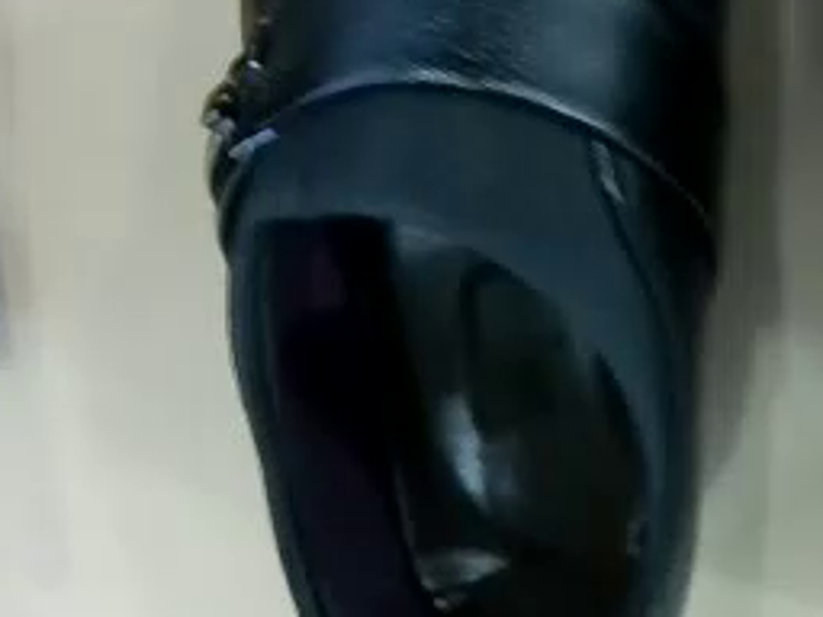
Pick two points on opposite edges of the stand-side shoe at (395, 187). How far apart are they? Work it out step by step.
Physical size ≈ 7.0 cm
Endpoints: (214, 180), (718, 201)
Apparent size = sqrt((718 - 214)^2 + (201 - 180)^2) = 504 px
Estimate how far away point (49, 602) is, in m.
0.313
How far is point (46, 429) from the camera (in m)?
0.286
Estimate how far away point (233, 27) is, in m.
0.233
